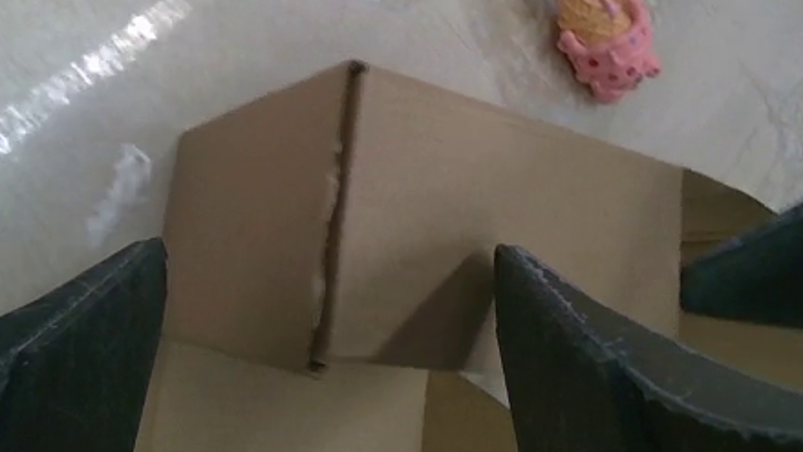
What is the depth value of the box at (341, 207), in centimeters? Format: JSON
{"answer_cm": 13.5}
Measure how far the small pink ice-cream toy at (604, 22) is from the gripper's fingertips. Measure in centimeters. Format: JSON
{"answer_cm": 19.8}
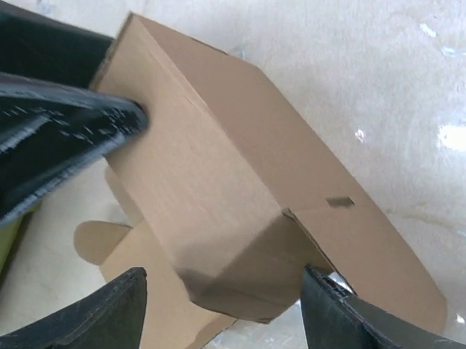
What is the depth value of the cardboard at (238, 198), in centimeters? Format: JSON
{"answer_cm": 13.4}
